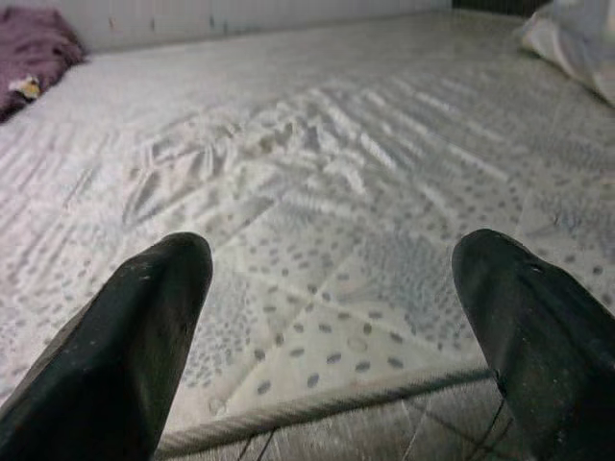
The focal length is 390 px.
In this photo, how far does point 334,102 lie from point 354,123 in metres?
0.099

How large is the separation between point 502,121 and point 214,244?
38.8 centimetres

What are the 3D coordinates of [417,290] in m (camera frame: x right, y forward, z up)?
(0.070, 0.258, -0.039)

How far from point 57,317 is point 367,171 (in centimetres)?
29.7

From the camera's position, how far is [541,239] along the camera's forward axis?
0.950 ft

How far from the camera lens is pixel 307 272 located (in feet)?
0.925

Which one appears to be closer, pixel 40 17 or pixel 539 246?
pixel 539 246

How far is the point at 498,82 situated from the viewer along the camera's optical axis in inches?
24.46

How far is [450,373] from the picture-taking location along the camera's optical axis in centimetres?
20.8

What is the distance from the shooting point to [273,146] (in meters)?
0.482

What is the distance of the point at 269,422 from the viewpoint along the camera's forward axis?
0.643 ft

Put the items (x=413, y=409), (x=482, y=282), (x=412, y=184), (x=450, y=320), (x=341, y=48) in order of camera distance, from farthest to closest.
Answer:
(x=341, y=48) → (x=412, y=184) → (x=450, y=320) → (x=413, y=409) → (x=482, y=282)

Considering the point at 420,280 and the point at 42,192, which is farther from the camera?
the point at 42,192

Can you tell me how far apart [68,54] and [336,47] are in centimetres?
70.4

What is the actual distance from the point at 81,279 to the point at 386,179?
0.281 metres

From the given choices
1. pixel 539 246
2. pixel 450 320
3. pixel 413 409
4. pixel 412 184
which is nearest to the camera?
pixel 413 409

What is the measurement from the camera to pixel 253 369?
22.0 cm

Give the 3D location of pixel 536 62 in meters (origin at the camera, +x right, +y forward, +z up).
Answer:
(0.407, 0.698, 0.305)

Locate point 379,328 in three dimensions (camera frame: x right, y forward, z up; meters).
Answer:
(0.041, 0.235, -0.058)

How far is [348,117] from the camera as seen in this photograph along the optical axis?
54.1 centimetres

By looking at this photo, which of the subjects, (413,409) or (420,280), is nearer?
(413,409)

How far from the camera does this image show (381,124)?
0.509m

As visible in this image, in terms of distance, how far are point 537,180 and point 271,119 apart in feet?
1.166
